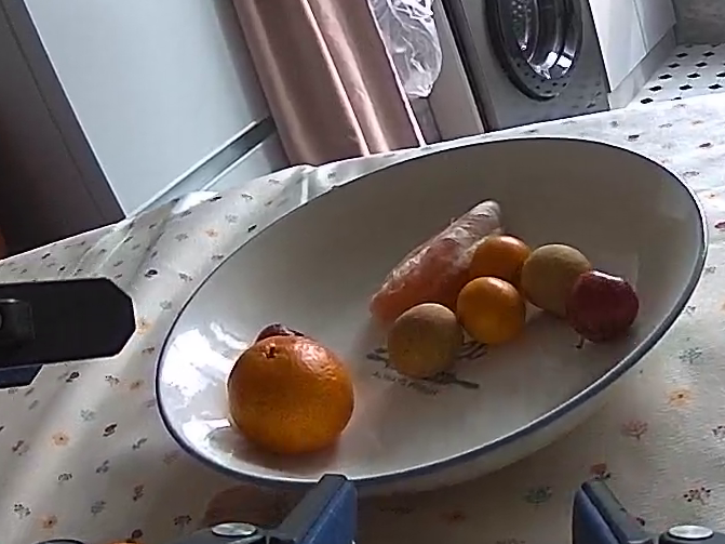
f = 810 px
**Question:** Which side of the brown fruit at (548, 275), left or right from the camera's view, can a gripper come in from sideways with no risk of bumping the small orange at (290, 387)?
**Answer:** right

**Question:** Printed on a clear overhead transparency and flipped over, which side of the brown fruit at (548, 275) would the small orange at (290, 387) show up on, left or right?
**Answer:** right

